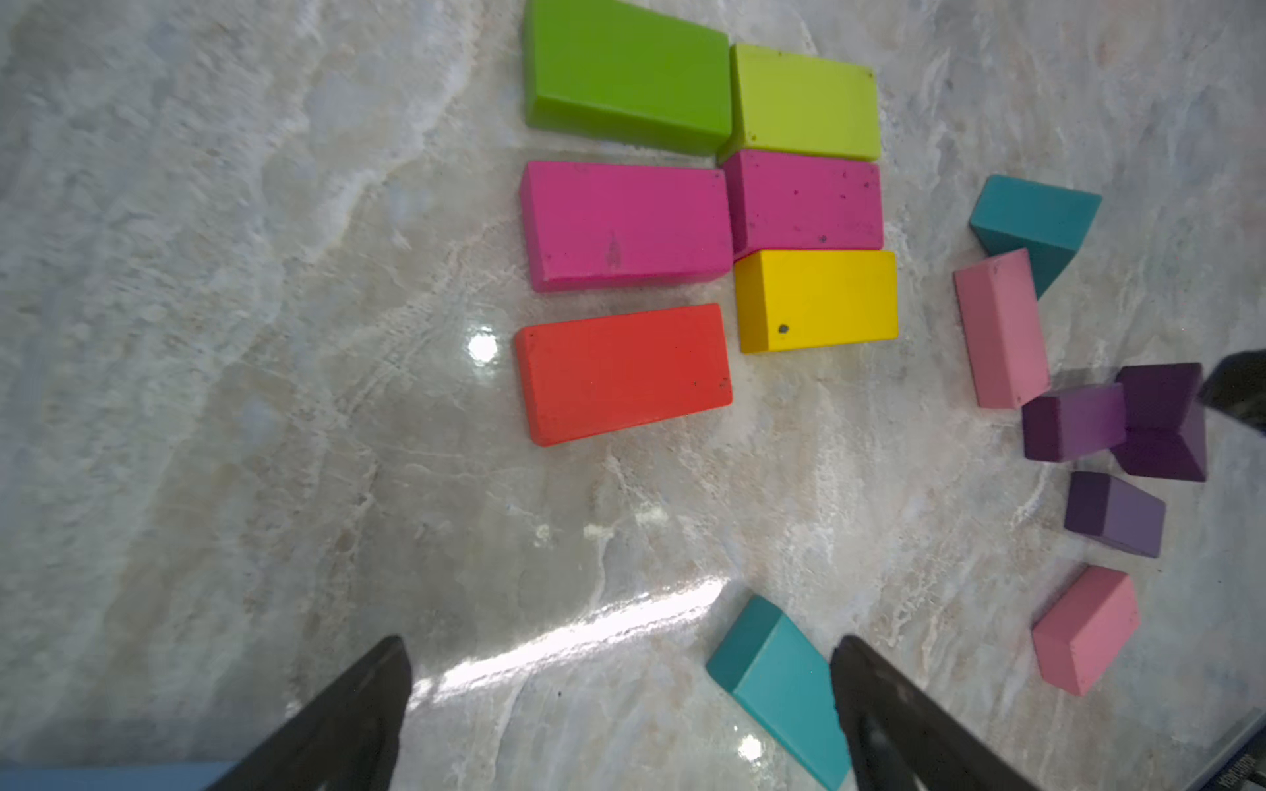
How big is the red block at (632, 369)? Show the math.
Actual span ≈ 6.1 cm
Opposite edges: (523, 388), (726, 353)
Apparent span = √((726 - 523)² + (388 - 353)²) = 206 px
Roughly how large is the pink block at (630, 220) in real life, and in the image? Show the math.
Actual span ≈ 6.0 cm
Opposite edges: (524, 227), (727, 215)
Apparent span = √((727 - 524)² + (227 - 215)²) = 203 px
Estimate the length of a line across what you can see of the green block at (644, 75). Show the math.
Actual span ≈ 6.0 cm
Opposite edges: (524, 55), (729, 90)
Apparent span = √((729 - 524)² + (90 - 55)²) = 208 px
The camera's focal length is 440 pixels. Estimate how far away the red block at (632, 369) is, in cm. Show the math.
Distance = focal length × actual span / apparent span = 440 × 6.1 / 206 = 13.0 cm
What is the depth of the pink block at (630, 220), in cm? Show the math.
Distance = focal length × actual span / apparent span = 440 × 6.0 / 203 = 13.0 cm
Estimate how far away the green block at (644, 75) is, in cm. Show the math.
Distance = focal length × actual span / apparent span = 440 × 6.0 / 208 = 12.7 cm
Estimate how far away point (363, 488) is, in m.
0.112
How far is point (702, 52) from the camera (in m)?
0.130
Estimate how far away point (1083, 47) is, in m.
0.233
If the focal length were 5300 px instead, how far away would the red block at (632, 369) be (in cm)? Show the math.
Distance = focal length × actual span / apparent span = 5300 × 6.1 / 206 = 156.9 cm
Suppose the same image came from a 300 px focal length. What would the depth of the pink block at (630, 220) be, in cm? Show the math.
Distance = focal length × actual span / apparent span = 300 × 6.0 / 203 = 8.9 cm
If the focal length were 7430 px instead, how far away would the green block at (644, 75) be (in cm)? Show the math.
Distance = focal length × actual span / apparent span = 7430 × 6.0 / 208 = 214.3 cm
